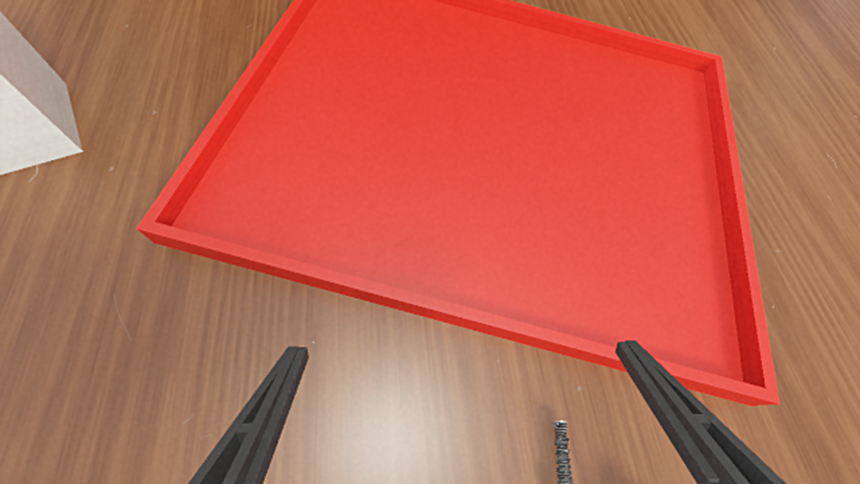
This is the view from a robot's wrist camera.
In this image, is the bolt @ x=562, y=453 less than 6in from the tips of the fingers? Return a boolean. True
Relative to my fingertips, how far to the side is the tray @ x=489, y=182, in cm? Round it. Right: 2cm
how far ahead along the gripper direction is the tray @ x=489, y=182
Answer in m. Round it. Approx. 0.11m
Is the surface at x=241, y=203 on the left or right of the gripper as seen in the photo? Left
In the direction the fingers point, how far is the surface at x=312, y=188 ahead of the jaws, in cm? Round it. Approx. 9cm
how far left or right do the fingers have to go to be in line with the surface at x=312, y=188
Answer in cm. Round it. Left: 6cm
